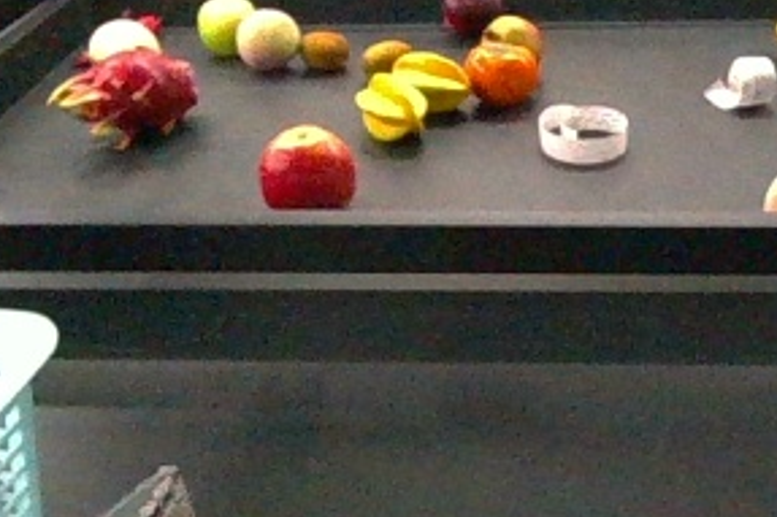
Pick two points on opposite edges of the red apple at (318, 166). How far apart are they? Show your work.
Real size ≈ 8.8 cm
Edges: (258, 166), (353, 166)
Apparent size = 353 − 258 = 95 px
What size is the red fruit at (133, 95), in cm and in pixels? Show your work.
Real size ≈ 13.3 cm
Edges: (76, 115), (194, 76)
Apparent size = √((194 − 76)² + (115 − 76)²) = 124 px
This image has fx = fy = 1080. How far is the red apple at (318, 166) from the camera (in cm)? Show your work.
Depth = focal length × real size / apparent size = 1080 × 8.8 / 95 = 100.0 cm
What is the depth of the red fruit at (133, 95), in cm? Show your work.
Depth = focal length × real size / apparent size = 1080 × 13.3 / 124 = 115.8 cm
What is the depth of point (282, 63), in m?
1.344
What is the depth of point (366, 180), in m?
1.098
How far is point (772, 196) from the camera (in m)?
0.996
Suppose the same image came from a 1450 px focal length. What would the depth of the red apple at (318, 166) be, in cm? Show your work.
Depth = focal length × real size / apparent size = 1450 × 8.8 / 95 = 134.3 cm
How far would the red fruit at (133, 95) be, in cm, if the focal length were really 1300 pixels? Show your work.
Depth = focal length × real size / apparent size = 1300 × 13.3 / 124 = 139.4 cm
